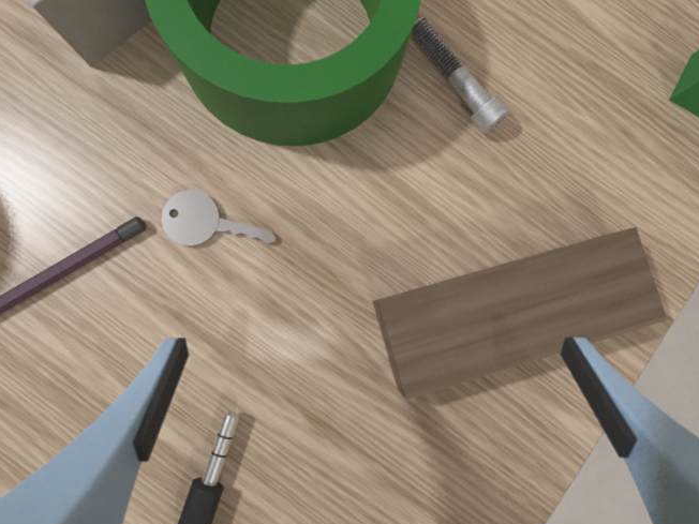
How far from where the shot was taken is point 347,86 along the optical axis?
0.574ft

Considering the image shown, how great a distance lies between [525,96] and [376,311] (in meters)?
0.125

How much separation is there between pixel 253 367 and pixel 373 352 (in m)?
0.053

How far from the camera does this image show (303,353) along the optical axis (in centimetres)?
21.3

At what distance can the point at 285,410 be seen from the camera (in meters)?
0.210

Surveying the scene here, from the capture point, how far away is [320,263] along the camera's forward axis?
217 mm

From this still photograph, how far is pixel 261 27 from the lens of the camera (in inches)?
8.86

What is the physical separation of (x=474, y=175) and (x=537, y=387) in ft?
0.330

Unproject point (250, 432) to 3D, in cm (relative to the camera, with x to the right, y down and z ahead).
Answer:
(-4.3, 7.3, 20.8)

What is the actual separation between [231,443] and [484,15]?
0.754 feet

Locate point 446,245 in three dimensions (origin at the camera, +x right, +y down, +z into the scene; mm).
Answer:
(44, -7, 221)

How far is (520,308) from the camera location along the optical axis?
198 millimetres

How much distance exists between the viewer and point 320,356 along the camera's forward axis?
0.698 ft

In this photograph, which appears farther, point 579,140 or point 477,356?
point 579,140

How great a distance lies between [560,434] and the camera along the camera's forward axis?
21.6 centimetres
